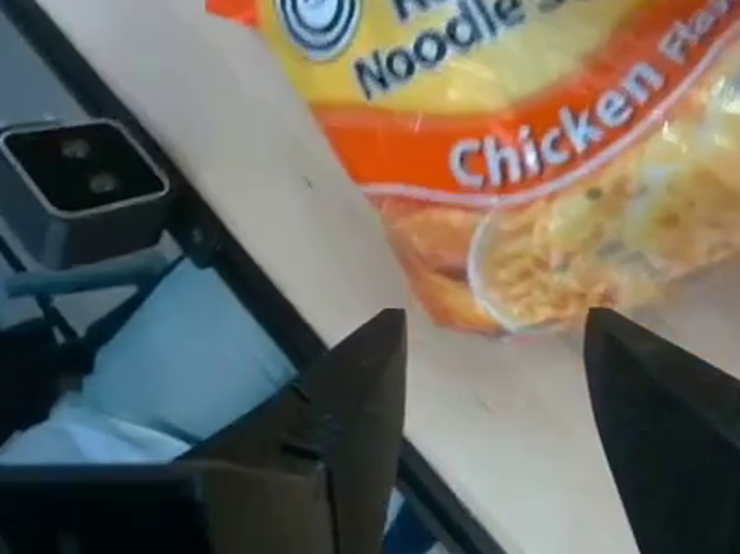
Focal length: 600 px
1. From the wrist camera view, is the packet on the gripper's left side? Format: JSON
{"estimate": false}
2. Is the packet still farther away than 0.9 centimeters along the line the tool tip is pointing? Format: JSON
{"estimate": true}
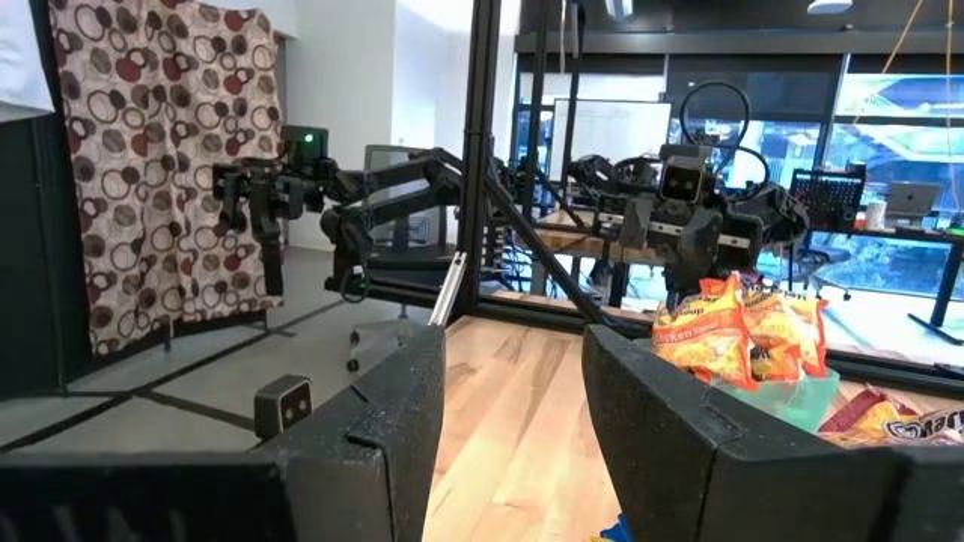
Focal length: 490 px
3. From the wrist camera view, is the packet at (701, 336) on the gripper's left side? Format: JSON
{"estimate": false}
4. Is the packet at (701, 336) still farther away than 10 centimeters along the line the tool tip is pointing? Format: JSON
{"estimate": true}
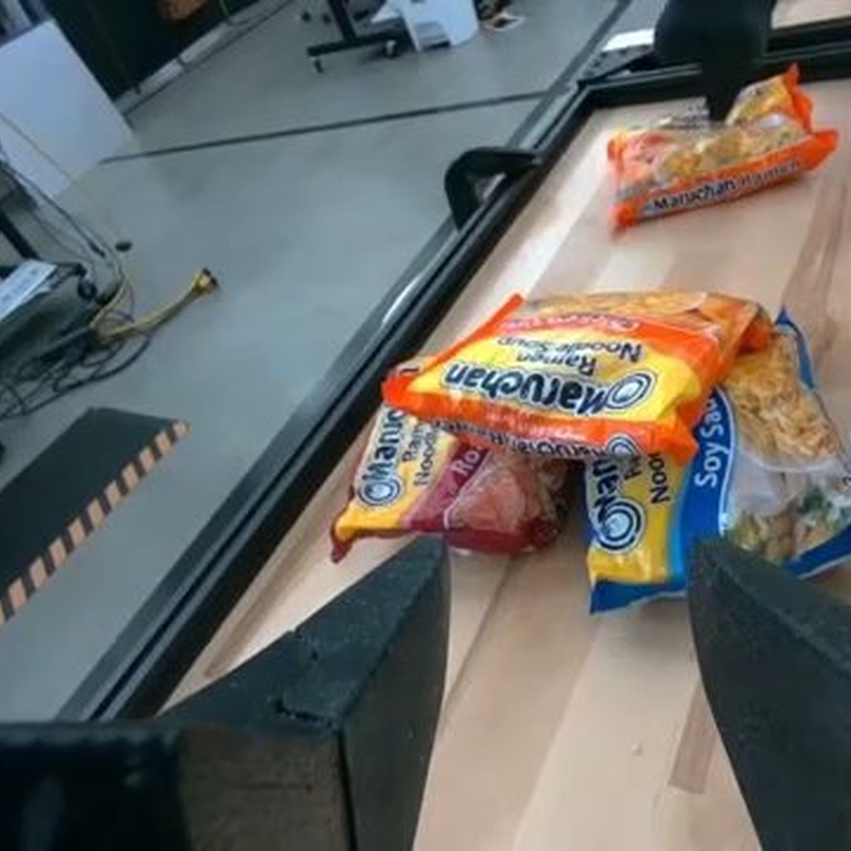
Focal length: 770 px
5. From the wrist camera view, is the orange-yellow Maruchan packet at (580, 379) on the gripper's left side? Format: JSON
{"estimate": false}
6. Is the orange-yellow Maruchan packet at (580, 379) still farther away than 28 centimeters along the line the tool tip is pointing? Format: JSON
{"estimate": false}
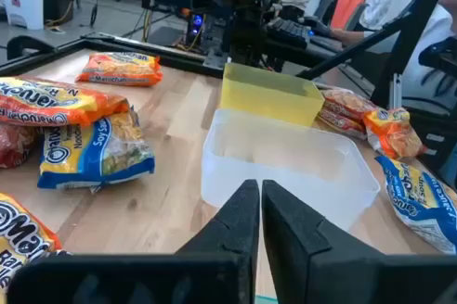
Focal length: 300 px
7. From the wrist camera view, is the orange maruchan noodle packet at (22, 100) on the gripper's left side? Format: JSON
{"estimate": true}
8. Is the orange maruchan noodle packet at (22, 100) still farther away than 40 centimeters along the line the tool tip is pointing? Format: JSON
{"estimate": false}
